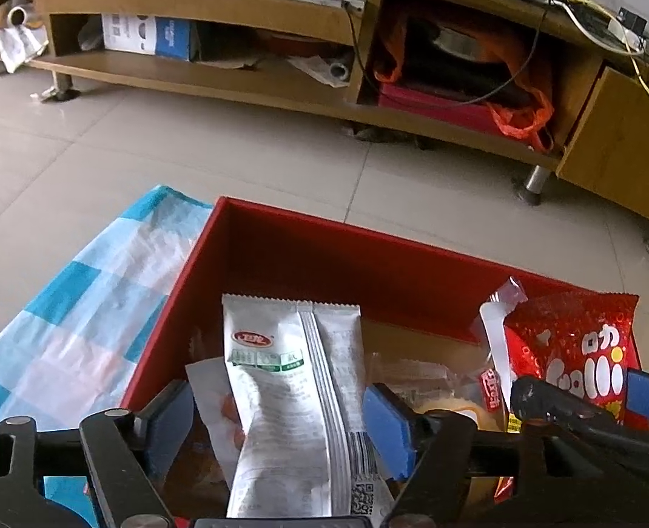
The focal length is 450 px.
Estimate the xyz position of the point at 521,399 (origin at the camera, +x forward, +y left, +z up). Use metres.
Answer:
(0.156, -0.076, -0.050)

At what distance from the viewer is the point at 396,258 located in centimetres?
27.4

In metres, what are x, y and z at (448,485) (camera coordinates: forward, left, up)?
(0.070, -0.022, -0.038)

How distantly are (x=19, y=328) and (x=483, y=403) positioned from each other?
0.289m

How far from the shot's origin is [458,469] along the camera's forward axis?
0.076 metres

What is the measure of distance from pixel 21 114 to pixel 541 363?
1154 millimetres

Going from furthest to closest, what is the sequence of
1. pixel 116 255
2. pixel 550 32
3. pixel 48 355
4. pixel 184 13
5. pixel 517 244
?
1. pixel 517 244
2. pixel 184 13
3. pixel 550 32
4. pixel 116 255
5. pixel 48 355

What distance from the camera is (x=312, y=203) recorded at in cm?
78.3

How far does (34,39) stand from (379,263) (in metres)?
1.037

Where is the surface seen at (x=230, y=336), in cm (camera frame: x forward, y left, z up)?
(20.9, 4.4, -3.4)

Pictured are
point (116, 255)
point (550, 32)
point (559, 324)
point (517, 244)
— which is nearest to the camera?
point (559, 324)

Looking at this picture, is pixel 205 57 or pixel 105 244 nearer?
pixel 105 244

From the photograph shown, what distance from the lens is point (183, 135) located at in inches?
34.10

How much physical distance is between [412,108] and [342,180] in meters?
0.189

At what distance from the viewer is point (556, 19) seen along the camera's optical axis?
1.985ft

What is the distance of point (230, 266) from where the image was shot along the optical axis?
28.9 centimetres

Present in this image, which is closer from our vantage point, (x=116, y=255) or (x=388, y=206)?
(x=116, y=255)

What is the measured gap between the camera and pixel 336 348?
21.1 cm

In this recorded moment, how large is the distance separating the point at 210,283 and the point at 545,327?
181mm

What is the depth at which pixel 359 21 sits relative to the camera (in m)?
0.634

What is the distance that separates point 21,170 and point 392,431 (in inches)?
36.15

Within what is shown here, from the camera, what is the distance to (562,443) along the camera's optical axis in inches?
3.24

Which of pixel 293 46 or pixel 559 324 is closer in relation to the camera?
pixel 559 324
